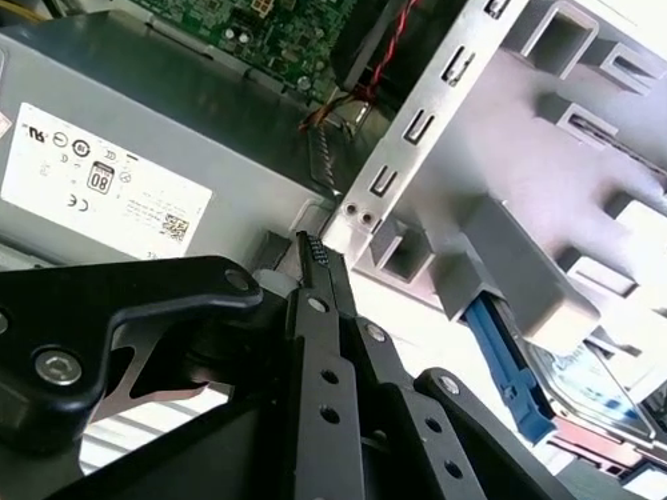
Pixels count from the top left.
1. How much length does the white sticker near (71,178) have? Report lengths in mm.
77 mm
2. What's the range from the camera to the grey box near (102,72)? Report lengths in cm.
20.0 cm
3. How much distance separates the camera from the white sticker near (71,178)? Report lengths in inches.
8.2 in
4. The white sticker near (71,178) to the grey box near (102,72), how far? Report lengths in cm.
4.2 cm
